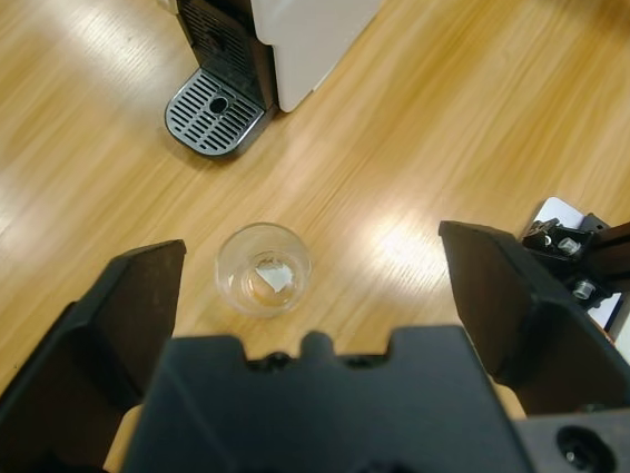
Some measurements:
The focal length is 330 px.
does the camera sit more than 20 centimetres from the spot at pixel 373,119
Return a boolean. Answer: True
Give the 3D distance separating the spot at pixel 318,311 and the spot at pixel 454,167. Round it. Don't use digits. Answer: Twenty-one centimetres.
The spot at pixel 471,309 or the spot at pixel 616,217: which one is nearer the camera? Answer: The spot at pixel 471,309.
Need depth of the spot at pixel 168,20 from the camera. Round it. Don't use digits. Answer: Thirty-nine centimetres.
